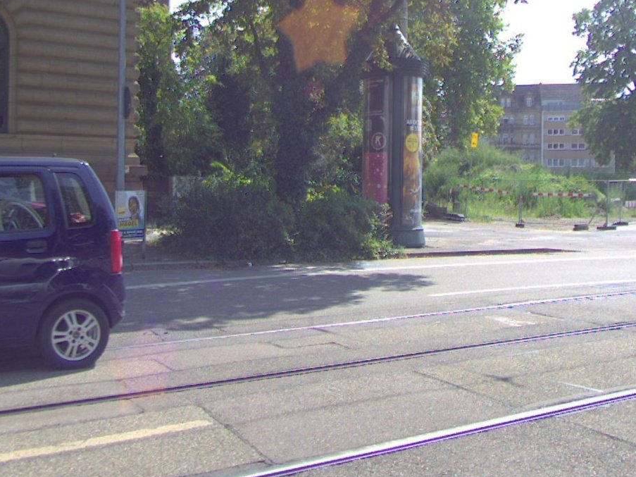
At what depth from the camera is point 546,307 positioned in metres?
8.17

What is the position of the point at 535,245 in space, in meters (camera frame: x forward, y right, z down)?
(17.64, 5.30, 0.14)

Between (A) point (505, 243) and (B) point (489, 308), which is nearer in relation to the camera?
(B) point (489, 308)

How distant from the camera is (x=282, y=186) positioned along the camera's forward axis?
590 inches

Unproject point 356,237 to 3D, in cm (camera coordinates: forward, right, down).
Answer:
(1508, 78, -4)

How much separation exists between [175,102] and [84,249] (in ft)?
58.4

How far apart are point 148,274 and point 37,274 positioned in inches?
39.4

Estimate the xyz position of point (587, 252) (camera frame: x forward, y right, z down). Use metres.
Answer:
(15.34, 5.68, 0.26)

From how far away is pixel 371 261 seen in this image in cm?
1292

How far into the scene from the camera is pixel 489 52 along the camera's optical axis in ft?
119

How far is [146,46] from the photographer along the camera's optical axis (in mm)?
21651

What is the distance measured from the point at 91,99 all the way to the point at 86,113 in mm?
379

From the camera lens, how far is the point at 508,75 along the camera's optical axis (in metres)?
39.1

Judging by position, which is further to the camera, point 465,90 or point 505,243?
point 465,90

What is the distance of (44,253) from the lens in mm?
5227

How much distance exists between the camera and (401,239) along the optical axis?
1686 centimetres

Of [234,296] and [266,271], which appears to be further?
[266,271]

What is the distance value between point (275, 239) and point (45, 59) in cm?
810

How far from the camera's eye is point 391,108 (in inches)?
652

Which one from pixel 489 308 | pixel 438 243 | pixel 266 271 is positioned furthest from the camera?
pixel 438 243

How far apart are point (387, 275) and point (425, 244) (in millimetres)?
5617

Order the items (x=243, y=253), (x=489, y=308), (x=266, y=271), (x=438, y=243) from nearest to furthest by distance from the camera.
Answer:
(x=489, y=308) < (x=266, y=271) < (x=243, y=253) < (x=438, y=243)

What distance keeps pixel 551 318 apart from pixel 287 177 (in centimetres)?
824
